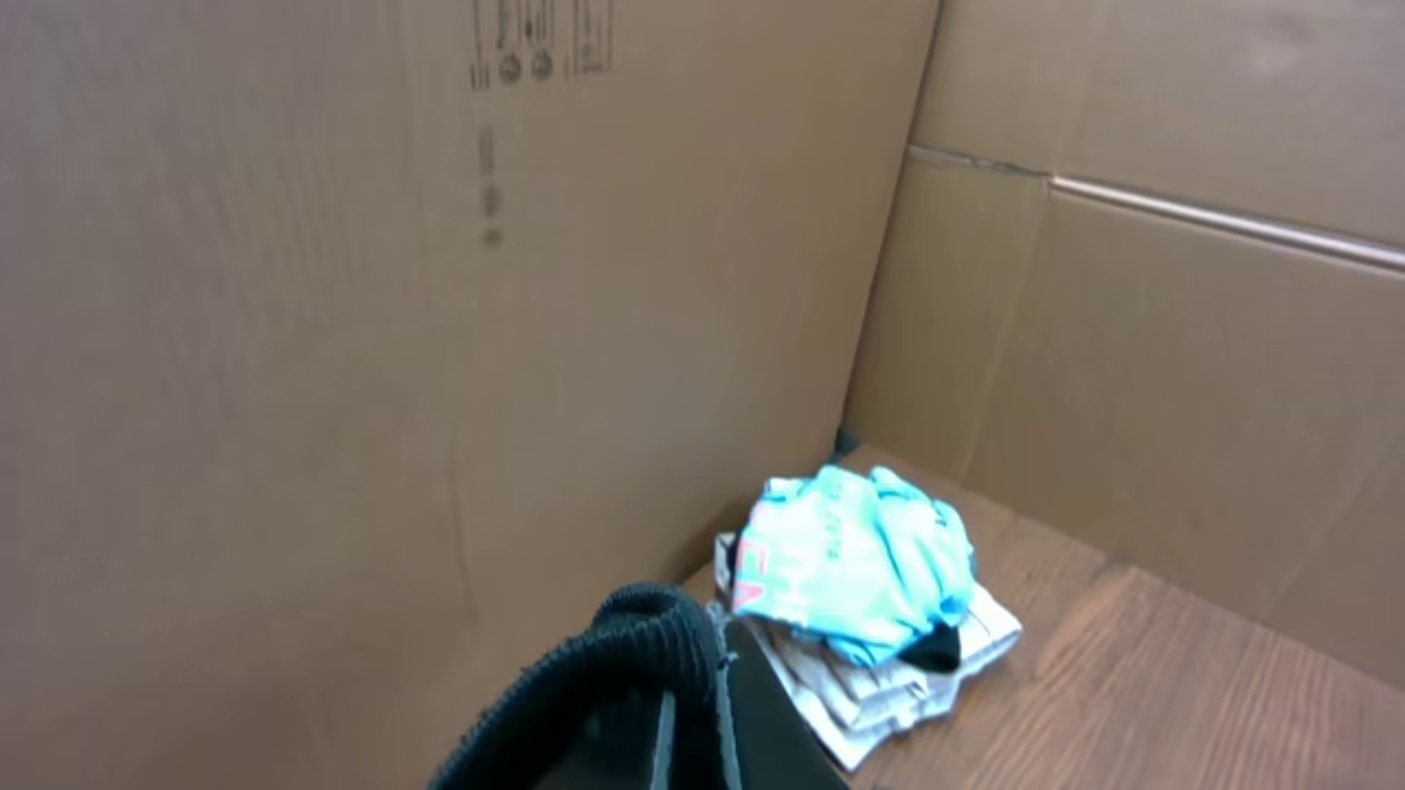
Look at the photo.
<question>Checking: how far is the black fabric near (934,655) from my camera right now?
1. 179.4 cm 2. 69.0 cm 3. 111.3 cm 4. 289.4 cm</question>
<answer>2</answer>
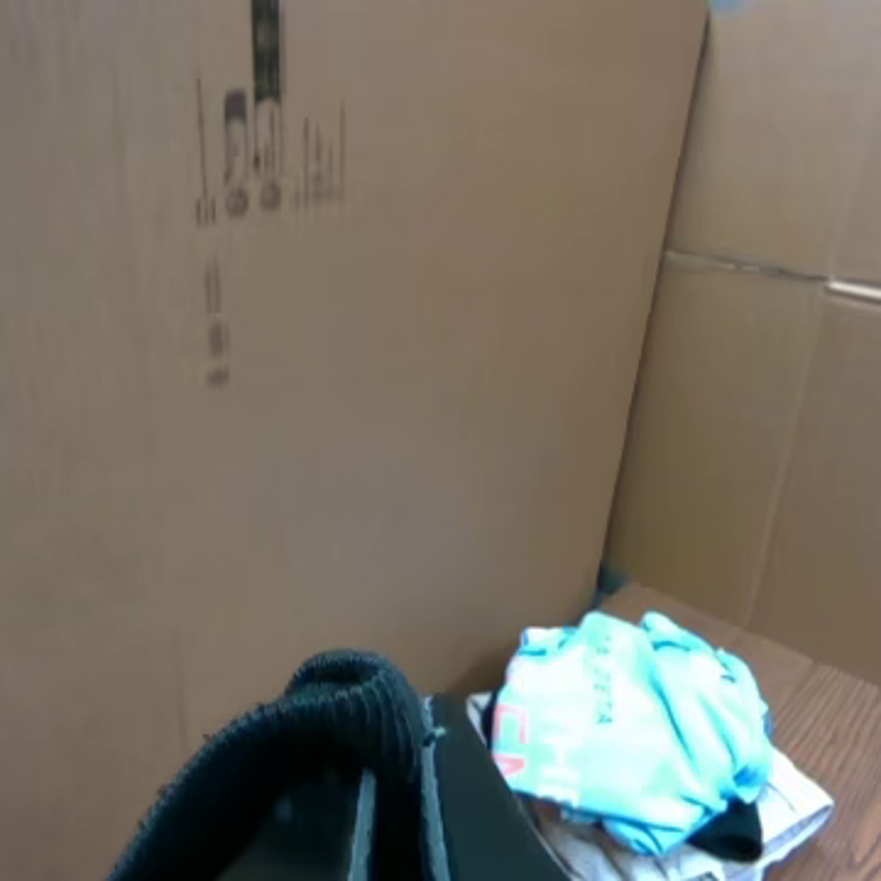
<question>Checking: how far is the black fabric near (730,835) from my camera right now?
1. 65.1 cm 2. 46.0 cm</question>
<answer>1</answer>
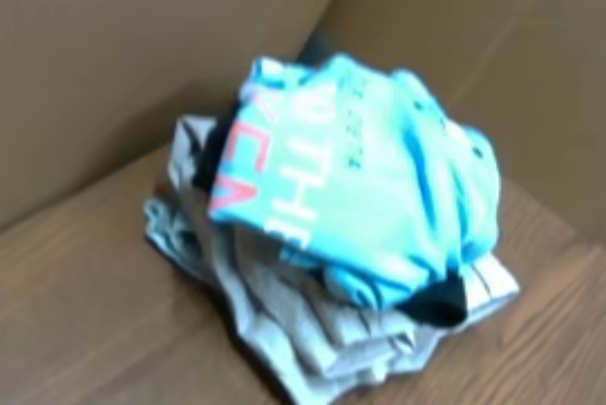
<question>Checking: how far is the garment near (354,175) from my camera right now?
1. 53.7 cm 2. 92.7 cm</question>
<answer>1</answer>
